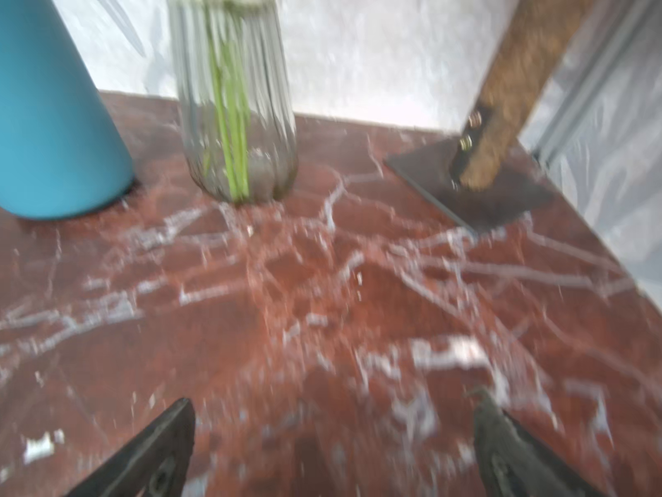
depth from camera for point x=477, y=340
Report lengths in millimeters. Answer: 195 mm.
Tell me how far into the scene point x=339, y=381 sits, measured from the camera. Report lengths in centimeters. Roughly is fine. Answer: 17 cm.
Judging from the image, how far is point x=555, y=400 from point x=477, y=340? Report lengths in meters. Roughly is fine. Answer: 0.05 m.
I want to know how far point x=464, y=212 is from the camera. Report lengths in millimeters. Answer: 288 mm.
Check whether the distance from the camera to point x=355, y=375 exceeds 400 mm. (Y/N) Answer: N.
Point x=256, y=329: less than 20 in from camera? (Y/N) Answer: Y.
